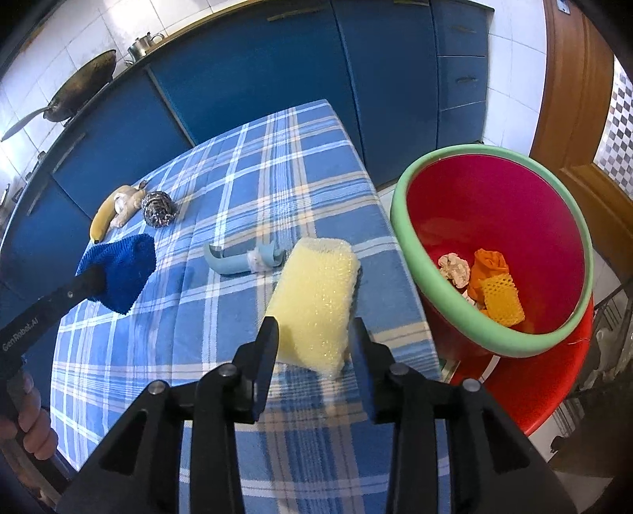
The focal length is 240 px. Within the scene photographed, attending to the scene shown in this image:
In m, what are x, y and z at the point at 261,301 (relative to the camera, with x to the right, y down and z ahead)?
(-0.039, 0.029, 0.170)

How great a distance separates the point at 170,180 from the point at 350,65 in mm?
551

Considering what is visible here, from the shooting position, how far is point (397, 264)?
0.16m

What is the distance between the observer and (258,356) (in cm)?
8.7

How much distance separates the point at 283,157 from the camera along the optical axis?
0.875 ft

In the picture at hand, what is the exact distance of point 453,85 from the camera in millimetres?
648

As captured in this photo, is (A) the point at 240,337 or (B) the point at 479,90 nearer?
(A) the point at 240,337

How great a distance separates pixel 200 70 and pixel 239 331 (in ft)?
1.85

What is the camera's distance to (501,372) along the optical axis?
0.830 ft

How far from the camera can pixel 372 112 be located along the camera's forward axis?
0.65 metres

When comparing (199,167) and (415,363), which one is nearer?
(415,363)

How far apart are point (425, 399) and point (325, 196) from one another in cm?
18.3

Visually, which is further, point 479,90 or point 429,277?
point 479,90

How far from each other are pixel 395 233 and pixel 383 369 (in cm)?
12.8

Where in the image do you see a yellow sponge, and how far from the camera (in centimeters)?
(316, 293), 14.2 centimeters

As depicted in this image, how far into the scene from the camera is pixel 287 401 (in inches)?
5.03

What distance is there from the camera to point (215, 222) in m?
0.23

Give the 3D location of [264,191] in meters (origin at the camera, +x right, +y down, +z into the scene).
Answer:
(-0.052, -0.071, 0.238)
